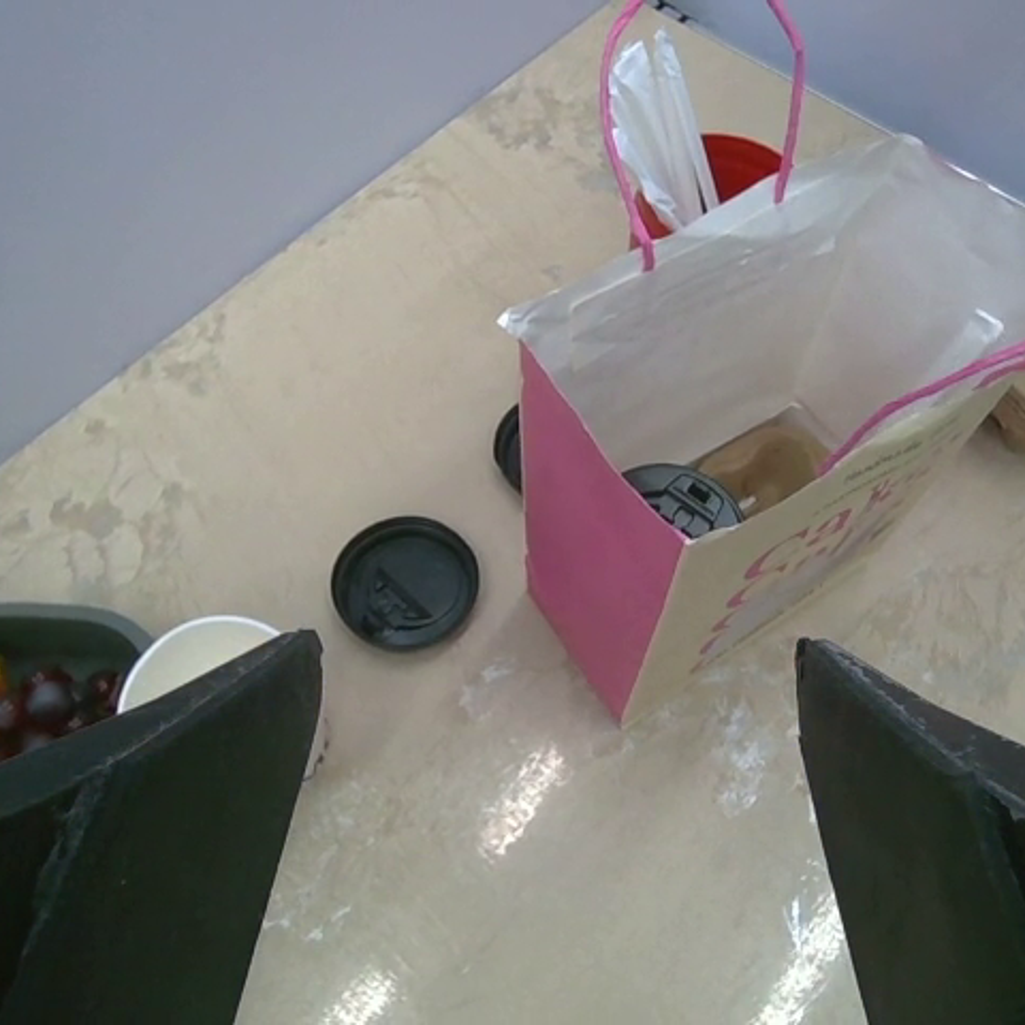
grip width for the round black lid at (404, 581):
9 cm
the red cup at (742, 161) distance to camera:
54 cm
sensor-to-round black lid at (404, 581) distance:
54 cm
